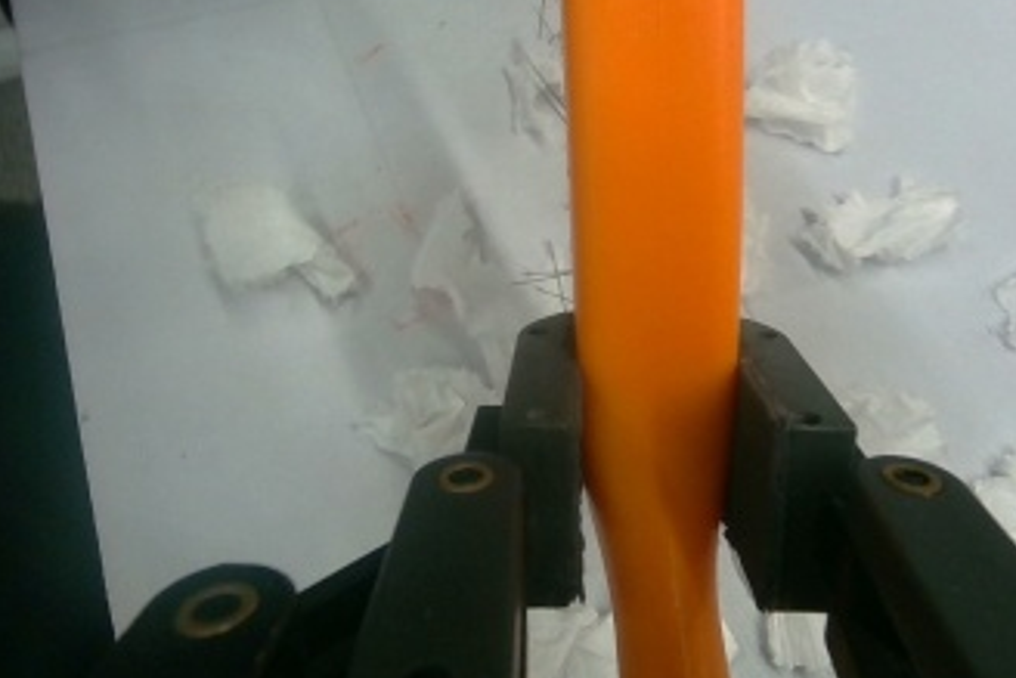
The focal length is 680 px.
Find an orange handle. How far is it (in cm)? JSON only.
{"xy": [655, 13], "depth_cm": 7.8}
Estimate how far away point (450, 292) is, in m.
0.215
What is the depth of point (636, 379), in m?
0.088
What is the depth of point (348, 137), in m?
0.240
